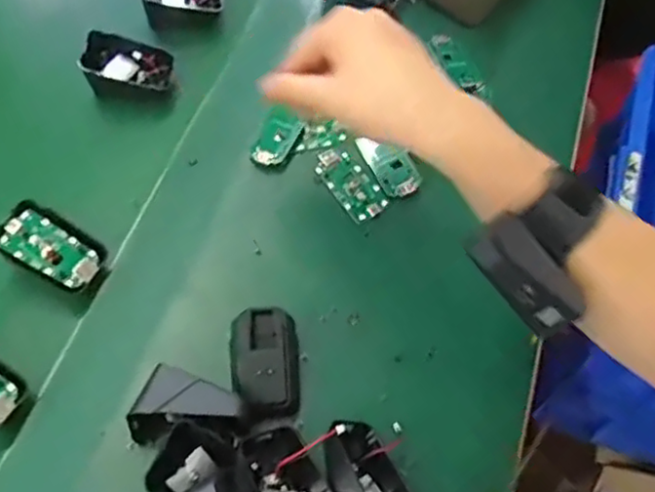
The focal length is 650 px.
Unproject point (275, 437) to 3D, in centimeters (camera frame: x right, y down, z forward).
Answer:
(-3.1, 11.3, 38.3)

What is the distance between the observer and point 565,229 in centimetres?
35.8

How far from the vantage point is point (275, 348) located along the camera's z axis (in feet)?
1.32

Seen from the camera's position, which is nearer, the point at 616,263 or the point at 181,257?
the point at 616,263

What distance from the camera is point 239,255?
1.523ft

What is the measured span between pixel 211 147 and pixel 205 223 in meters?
0.06

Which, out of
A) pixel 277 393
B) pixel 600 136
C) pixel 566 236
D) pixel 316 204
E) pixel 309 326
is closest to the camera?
pixel 566 236

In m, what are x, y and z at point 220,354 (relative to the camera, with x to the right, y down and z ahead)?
(-0.071, 0.073, 0.434)

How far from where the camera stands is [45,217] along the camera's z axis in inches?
17.57

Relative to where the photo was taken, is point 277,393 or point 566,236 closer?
point 566,236

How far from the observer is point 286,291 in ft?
1.49

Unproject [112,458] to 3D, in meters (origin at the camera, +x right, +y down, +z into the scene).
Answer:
(-0.137, 0.135, 0.415)

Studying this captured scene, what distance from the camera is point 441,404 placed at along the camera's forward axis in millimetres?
420

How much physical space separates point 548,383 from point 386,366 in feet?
1.26

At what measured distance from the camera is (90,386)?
1.375ft

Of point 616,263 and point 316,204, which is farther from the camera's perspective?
point 316,204

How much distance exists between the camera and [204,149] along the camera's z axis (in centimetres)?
49.8

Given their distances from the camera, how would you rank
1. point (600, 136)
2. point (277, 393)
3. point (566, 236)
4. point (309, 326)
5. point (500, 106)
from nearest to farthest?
1. point (566, 236)
2. point (277, 393)
3. point (309, 326)
4. point (500, 106)
5. point (600, 136)

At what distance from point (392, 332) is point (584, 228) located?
0.481 feet

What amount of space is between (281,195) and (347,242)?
62 mm

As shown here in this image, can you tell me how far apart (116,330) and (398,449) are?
20.1cm

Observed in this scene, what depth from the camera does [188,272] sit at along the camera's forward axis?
459mm

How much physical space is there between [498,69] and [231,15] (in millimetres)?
295
